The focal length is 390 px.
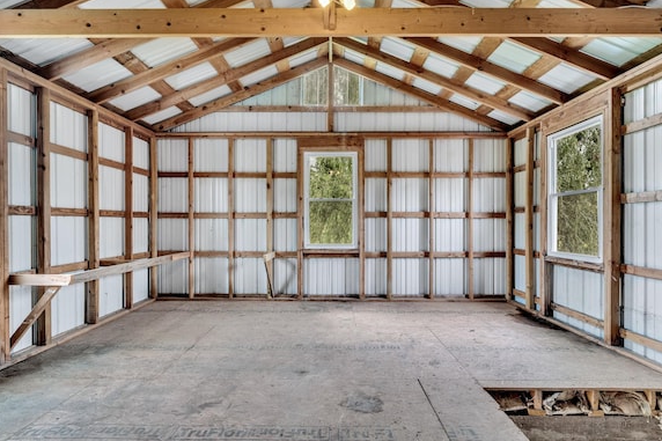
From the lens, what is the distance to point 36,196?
4.40 metres

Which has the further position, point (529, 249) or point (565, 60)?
point (529, 249)

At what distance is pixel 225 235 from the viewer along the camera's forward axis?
23.9 feet

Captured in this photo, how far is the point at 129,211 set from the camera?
6.41 meters

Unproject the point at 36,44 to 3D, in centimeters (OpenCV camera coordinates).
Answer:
(-307, -183, 402)

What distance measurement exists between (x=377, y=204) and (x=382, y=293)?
5.50 feet

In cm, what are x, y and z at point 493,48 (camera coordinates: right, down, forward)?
(204, -217, 490)

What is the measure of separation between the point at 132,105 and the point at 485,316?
6.48 metres

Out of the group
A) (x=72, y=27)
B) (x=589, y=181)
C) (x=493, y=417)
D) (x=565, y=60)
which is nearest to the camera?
(x=493, y=417)

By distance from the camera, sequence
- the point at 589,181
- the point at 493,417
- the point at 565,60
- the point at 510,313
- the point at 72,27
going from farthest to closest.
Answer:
the point at 510,313
the point at 589,181
the point at 565,60
the point at 72,27
the point at 493,417

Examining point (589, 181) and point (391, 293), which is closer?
point (589, 181)

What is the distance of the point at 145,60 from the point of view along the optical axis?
5062mm

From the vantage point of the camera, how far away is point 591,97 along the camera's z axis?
4.97m

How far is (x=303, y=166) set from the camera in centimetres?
718

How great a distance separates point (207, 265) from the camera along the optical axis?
23.9ft

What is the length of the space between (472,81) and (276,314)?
476 cm

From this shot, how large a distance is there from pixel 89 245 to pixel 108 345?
1631mm

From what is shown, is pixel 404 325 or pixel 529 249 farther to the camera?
pixel 529 249

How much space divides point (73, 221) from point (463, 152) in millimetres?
6420

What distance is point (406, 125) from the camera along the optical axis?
7.27m

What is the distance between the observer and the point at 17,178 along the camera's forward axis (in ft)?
13.7

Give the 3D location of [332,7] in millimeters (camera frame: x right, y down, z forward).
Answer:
(14, -1867, 3409)

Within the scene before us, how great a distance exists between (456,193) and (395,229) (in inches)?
52.5
